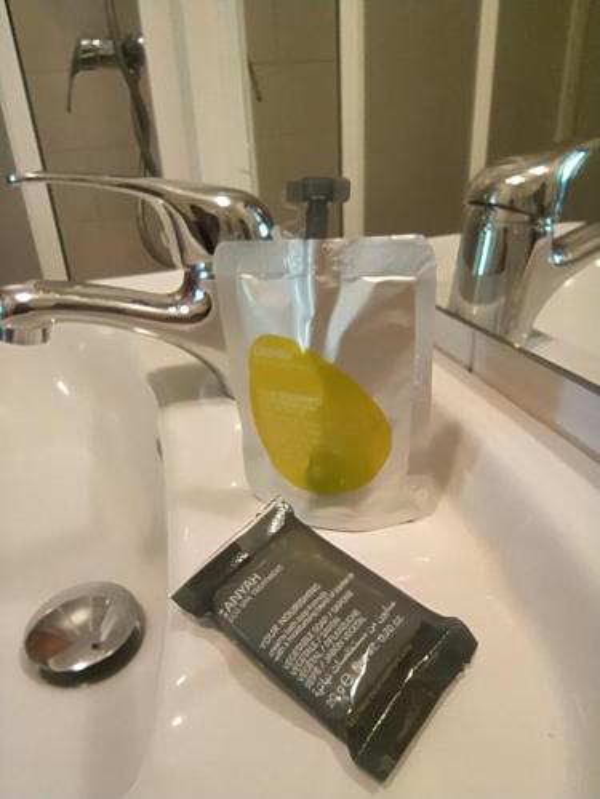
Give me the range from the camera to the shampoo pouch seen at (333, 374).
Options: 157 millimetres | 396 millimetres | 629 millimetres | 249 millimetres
249 millimetres
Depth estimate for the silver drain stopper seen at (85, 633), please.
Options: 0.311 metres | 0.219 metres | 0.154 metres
0.311 metres
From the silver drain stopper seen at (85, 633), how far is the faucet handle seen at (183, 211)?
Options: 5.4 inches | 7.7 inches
7.7 inches
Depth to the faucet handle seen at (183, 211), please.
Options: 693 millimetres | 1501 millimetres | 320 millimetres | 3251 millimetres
320 millimetres
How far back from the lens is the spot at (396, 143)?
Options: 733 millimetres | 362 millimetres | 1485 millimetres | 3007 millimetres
362 millimetres
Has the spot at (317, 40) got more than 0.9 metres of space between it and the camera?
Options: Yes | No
No
